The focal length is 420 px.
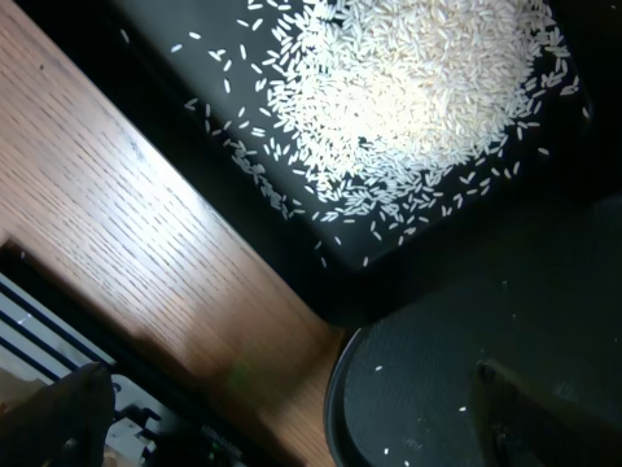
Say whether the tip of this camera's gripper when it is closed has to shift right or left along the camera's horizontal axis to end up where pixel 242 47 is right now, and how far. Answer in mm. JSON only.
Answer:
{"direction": "left", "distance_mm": 29}

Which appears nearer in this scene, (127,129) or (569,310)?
(127,129)

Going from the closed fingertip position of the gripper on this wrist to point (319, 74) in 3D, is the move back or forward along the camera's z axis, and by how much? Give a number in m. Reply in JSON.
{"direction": "forward", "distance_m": 0.119}

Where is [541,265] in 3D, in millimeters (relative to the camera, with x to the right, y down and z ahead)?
(143, 20, 268)

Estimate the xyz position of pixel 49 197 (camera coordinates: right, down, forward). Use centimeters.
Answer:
(-15.6, -2.1, 24.4)

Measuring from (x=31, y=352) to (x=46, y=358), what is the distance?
0.010 m

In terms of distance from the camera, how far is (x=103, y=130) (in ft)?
0.741

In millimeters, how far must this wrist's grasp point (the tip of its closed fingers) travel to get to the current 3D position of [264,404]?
263

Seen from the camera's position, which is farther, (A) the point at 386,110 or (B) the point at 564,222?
(B) the point at 564,222

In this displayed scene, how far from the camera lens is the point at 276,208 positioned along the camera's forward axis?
24.9cm

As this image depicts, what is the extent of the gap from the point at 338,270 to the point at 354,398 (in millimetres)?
117

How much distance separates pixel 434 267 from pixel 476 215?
3.9 centimetres

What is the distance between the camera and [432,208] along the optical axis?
0.826ft

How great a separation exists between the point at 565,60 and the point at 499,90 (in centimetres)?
3.3

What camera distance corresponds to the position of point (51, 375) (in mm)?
284

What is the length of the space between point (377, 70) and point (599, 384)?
290mm

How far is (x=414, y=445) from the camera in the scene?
14.02 inches

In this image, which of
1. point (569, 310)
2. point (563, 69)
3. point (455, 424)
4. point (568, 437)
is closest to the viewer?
point (568, 437)

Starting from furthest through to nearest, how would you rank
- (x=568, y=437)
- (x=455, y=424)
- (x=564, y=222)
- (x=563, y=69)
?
(x=455, y=424) → (x=564, y=222) → (x=563, y=69) → (x=568, y=437)

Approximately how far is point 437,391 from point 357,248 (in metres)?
0.143

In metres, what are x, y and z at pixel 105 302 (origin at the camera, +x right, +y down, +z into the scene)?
(-0.141, 0.048, 0.283)

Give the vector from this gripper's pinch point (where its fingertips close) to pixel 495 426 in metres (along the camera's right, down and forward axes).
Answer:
(0.042, 0.004, -0.009)

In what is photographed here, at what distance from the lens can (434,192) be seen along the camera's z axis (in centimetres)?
24.7

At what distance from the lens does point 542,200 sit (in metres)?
0.248

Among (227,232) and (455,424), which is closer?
(227,232)

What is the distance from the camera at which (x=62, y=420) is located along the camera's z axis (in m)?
0.073

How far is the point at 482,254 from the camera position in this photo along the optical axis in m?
0.256
